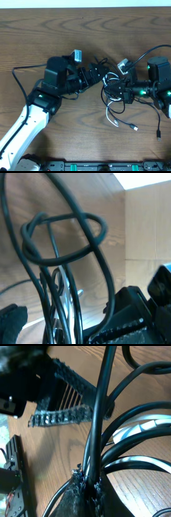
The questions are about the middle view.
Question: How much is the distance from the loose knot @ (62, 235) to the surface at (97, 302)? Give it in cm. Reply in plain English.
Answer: Around 30.8 cm, point to point.

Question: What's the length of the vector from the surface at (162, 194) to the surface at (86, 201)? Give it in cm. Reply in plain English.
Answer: It comes to 54.4 cm.

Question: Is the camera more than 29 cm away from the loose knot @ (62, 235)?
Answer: Yes.

